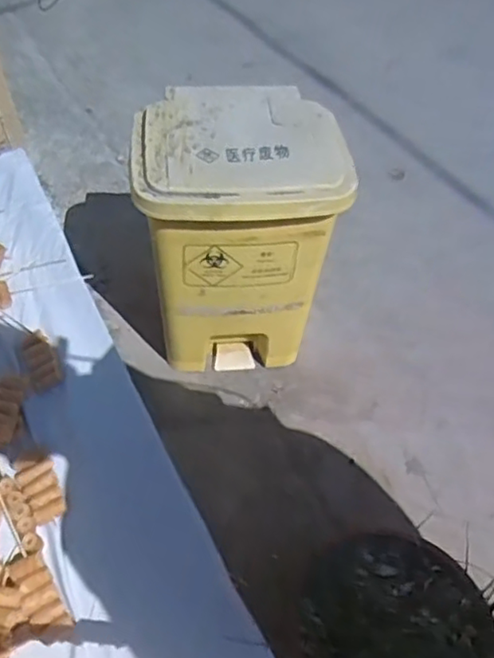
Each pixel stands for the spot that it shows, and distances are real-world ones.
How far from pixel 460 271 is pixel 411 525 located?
69.5cm

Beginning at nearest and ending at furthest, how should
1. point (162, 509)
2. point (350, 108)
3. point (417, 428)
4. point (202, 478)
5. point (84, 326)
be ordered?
point (162, 509) → point (84, 326) → point (202, 478) → point (417, 428) → point (350, 108)

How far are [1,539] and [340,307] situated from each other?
901 millimetres

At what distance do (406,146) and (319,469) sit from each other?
3.612 ft

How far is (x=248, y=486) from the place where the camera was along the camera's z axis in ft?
3.767

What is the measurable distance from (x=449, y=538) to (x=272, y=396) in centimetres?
40.7

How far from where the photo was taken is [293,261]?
108.8 cm

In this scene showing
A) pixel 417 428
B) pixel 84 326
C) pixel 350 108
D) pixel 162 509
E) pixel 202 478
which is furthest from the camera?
pixel 350 108

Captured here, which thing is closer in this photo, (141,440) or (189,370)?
(141,440)

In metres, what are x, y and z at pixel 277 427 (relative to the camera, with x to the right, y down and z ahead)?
(0.059, 0.187, 1.246)

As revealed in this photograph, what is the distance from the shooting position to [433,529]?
115.7 cm

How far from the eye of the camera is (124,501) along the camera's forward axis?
817 mm

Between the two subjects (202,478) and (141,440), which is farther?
(202,478)

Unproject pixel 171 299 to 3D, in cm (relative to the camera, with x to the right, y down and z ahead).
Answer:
(-13.4, -5.3, 112.4)

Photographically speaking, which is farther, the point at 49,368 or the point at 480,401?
the point at 480,401

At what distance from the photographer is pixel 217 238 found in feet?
3.314

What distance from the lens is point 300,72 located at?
2.076 metres

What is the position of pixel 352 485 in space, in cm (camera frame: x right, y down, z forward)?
(19.2, 28.2, 118.9)

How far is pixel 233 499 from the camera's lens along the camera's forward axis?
112.6 centimetres

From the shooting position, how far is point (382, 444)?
4.085ft

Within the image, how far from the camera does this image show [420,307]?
1.484 meters

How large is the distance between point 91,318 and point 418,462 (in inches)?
26.55

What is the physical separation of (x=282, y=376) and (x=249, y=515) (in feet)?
1.019
